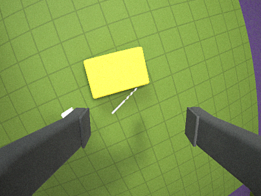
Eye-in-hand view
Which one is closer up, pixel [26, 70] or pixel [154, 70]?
Pixel [26, 70].
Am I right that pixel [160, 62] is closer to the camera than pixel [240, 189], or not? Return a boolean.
True
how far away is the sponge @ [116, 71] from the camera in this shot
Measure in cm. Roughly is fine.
About 26 cm.
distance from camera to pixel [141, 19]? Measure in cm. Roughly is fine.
About 29 cm.
